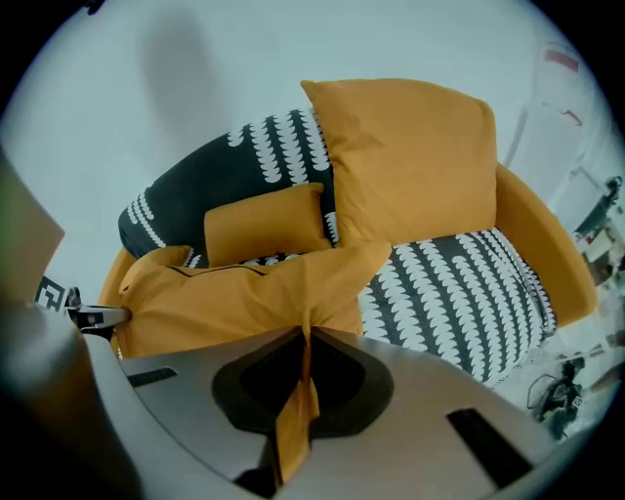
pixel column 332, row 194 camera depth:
40.2cm.
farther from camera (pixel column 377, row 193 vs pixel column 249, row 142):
Pixel column 249, row 142.
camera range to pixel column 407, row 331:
22.0cm.
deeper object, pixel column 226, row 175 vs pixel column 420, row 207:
Pixel column 226, row 175.
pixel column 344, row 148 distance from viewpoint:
22.6cm.
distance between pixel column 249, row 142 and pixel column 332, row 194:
26.4cm.
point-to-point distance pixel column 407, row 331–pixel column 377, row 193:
25.8cm.
